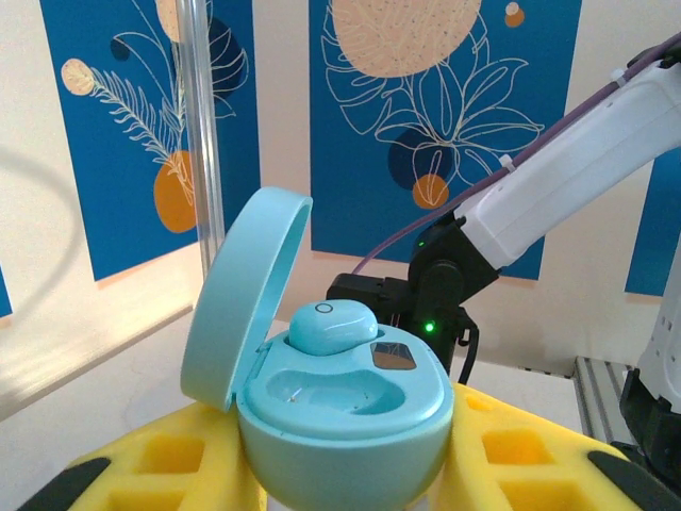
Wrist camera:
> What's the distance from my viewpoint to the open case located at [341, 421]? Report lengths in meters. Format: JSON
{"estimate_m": 0.068}
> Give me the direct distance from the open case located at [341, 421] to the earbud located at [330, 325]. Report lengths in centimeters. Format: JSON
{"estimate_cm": 2.6}
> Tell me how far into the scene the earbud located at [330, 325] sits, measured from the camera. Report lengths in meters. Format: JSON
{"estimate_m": 0.091}
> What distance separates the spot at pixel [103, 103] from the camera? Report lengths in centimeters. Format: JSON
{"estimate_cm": 65.1}
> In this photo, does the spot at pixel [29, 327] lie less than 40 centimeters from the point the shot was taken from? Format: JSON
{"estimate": false}
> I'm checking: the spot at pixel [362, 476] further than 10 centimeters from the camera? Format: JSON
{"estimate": false}
